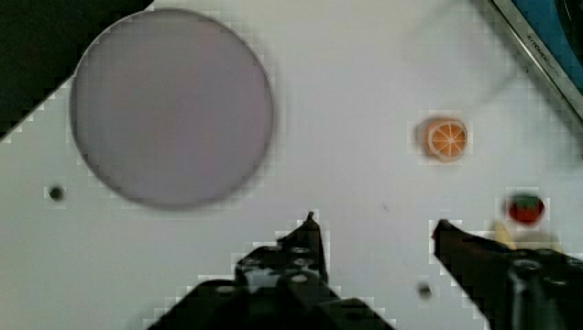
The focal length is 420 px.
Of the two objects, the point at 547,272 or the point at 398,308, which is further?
the point at 398,308

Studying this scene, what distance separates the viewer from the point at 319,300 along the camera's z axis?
9.7cm

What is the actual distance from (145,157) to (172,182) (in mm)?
43

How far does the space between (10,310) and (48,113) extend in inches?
9.91

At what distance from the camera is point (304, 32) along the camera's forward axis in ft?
1.735

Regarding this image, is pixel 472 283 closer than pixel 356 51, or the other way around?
pixel 472 283

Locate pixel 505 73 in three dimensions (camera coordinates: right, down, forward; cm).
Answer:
(26.3, -11.0, 53.9)

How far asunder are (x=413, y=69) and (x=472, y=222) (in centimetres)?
20.6

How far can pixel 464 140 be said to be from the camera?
53.3 cm

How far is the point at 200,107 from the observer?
0.502 meters

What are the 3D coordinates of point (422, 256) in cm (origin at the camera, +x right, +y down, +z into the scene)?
(15.6, 12.0, 53.3)

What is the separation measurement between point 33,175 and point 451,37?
0.551 meters

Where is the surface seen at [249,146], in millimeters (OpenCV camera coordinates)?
(-59, -17, 514)

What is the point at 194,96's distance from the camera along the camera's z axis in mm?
500

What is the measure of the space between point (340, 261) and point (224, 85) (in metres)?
0.259

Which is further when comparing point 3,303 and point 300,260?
point 3,303

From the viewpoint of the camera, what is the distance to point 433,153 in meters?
0.534

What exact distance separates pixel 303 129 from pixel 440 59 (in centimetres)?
19.6

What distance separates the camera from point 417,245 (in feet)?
1.749

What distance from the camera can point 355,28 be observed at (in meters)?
0.536

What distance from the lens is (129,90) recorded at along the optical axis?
1.609 ft
